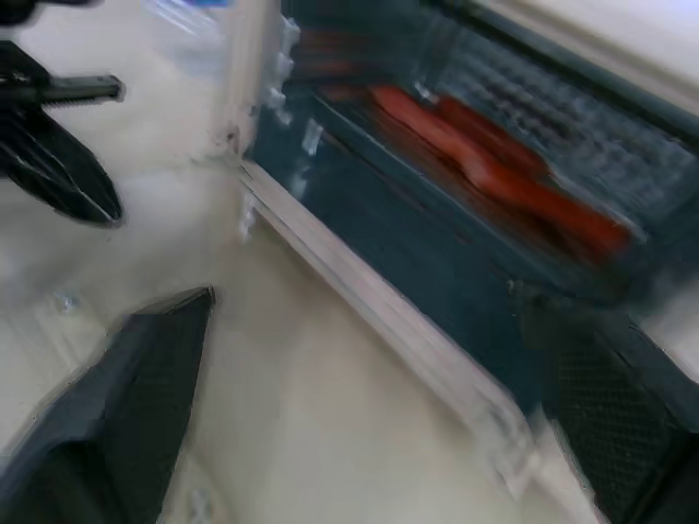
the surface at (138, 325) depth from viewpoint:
7.3 cm.
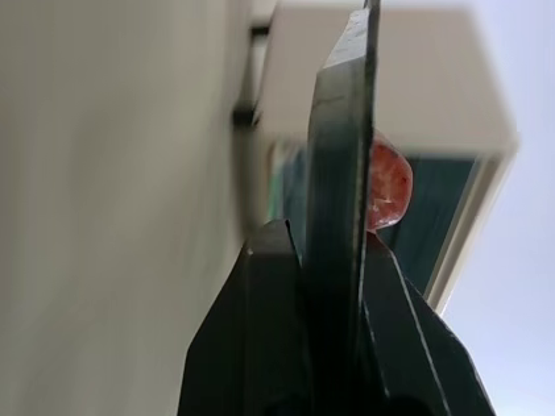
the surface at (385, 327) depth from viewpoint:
6.3 cm.
